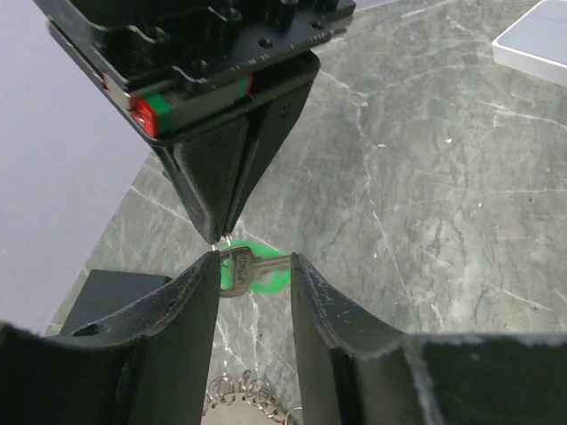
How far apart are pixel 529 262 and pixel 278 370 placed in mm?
216

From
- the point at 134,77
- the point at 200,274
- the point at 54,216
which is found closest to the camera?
the point at 134,77

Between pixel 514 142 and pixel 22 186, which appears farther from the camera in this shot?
pixel 22 186

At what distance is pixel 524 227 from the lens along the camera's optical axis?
0.296 m

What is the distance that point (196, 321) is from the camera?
0.312ft

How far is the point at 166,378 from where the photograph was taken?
0.068m

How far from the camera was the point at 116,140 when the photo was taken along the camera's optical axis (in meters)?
0.618

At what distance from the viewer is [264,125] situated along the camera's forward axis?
12.4cm

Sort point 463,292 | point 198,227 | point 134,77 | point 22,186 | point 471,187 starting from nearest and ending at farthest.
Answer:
point 134,77, point 198,227, point 463,292, point 471,187, point 22,186

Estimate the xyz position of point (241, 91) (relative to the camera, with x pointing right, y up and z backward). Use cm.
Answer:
(-1.1, 3.2, -10.2)

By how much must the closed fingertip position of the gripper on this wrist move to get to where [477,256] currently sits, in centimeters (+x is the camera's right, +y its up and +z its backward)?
(16.2, -1.6, -15.4)

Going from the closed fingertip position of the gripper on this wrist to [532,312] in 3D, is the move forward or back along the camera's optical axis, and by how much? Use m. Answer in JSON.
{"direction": "forward", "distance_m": 0.116}

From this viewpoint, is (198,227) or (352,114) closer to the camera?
(198,227)

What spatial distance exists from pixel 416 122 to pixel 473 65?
86 mm

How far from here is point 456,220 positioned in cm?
32.6

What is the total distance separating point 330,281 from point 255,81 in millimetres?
272

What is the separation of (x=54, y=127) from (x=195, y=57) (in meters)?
0.560

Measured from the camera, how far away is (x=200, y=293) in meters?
0.102

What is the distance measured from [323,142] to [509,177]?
203mm

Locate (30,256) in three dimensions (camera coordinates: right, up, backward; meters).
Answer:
(-0.360, -0.062, -0.526)

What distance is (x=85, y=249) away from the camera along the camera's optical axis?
0.587 meters

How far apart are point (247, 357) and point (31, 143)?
42.6cm

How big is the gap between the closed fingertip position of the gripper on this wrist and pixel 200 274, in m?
0.039

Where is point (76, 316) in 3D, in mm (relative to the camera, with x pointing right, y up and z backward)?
(-266, -134, -479)

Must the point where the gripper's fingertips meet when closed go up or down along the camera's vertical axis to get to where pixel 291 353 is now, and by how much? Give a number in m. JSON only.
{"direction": "down", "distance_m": 0.106}

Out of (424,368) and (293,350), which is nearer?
(424,368)

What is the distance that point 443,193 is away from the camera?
1.132 ft
